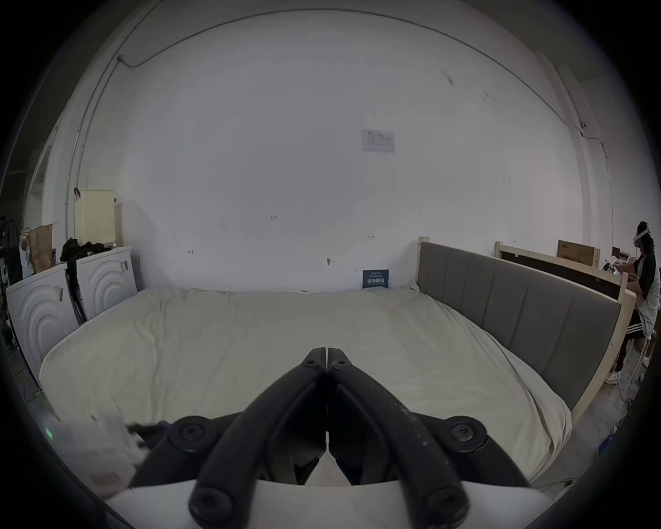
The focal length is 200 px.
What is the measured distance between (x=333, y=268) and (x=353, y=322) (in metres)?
0.503

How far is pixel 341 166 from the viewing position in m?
1.102

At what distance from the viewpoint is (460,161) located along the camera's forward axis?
3.686 ft

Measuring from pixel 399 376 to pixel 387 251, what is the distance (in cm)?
87.9

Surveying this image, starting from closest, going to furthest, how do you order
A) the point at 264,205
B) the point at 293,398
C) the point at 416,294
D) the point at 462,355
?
the point at 293,398 < the point at 462,355 < the point at 416,294 < the point at 264,205

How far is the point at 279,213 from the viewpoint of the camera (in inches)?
44.79

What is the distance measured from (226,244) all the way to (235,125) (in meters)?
0.820

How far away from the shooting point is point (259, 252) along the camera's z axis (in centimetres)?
117.2

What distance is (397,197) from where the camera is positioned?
1161 mm

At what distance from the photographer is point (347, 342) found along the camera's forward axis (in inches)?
25.29

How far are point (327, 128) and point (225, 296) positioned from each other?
120.8 centimetres

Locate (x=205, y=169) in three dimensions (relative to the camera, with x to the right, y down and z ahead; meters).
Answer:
(-0.840, -0.643, 1.038)

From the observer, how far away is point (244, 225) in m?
1.136

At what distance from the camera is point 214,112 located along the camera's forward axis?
3.090 ft

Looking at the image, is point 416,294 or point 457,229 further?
point 457,229

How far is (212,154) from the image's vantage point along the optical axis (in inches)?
40.16

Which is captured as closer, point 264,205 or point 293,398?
point 293,398

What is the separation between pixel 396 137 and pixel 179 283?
6.091 ft

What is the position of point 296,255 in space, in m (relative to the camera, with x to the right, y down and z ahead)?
(-0.209, -0.062, 1.193)

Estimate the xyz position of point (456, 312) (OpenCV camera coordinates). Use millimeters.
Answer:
(534, 202, 707)

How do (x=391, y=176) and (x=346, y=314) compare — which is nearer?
(x=346, y=314)

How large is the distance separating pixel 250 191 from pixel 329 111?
731mm

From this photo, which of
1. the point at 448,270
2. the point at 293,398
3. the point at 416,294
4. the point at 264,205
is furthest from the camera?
the point at 264,205
